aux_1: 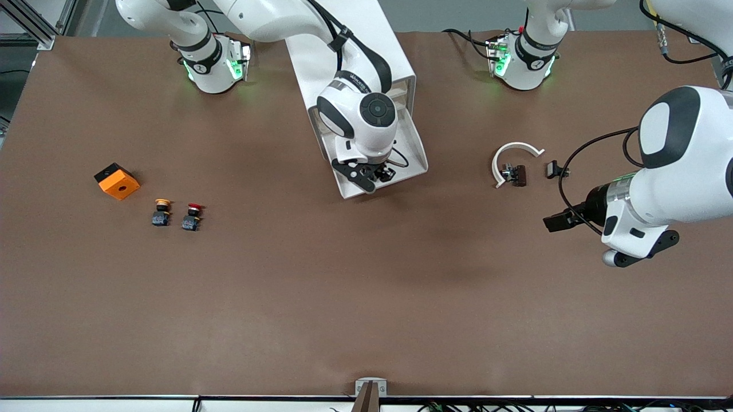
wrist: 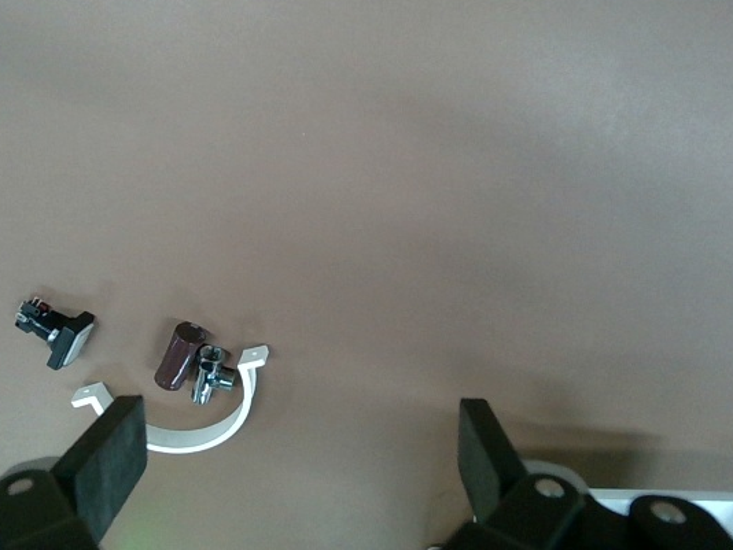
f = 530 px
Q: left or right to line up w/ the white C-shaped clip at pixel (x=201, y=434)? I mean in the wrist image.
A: left
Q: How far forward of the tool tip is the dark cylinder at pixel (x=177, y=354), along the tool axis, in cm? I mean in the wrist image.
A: 31.9 cm
